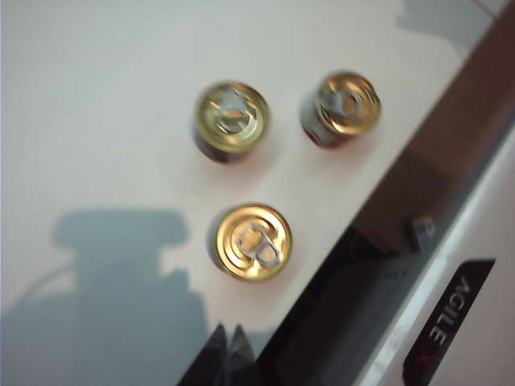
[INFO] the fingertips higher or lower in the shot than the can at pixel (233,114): lower
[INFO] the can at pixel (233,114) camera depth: 10.2 in
